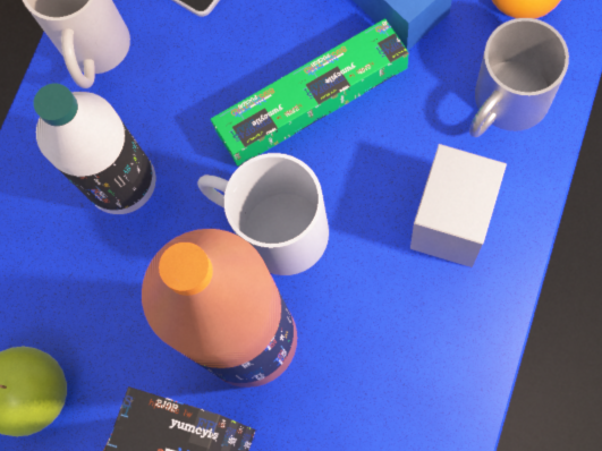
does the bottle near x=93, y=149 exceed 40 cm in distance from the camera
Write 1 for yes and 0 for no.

1

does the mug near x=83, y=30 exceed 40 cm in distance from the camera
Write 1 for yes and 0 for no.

1

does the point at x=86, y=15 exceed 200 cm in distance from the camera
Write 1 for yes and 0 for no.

0

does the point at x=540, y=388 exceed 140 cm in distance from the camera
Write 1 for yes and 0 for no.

1

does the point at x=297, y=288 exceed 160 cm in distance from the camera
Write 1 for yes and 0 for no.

0

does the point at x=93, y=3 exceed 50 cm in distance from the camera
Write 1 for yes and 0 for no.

1

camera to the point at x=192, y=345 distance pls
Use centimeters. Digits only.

64.9

